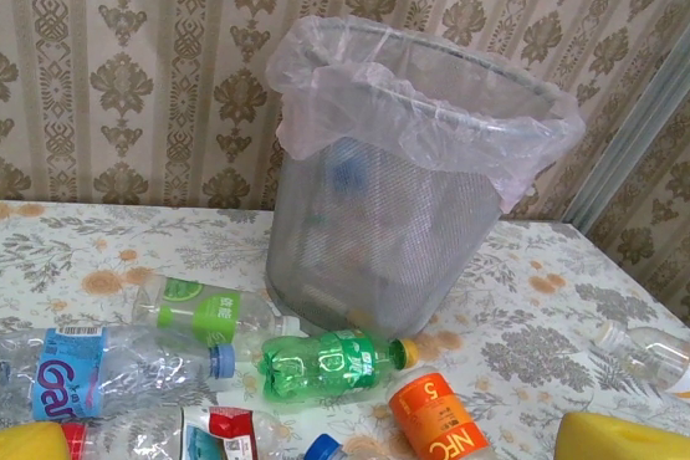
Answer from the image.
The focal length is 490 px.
Since the glossy green bottle @ (326, 367) won't move, the orange-labelled bottle @ (435, 423) must go to the left in the image to meet it.
If the orange-labelled bottle @ (435, 423) were picked up and set down at the pale green label @ (194, 307), it would have traveled across the image to the left.
Along the image's vertical axis, the orange-labelled bottle @ (435, 423) is displaced from the pale green label @ (194, 307) in this direction: down.
Since the crumpled light-blue-labelled bottle @ (85, 373) won't move, the bin @ (394, 245) must go to the left in the image to meet it.
